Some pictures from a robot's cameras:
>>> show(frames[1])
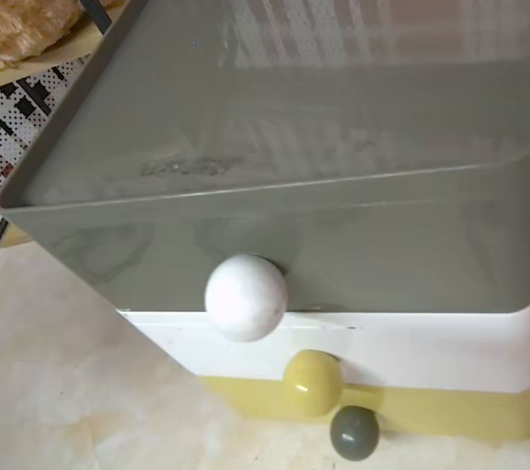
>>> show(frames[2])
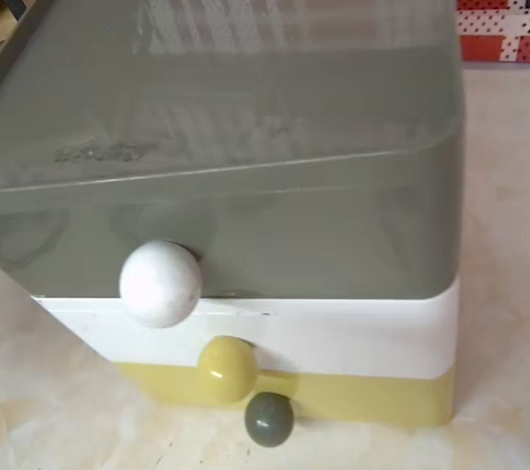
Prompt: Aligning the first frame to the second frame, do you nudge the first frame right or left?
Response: Left

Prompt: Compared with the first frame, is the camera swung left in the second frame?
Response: No

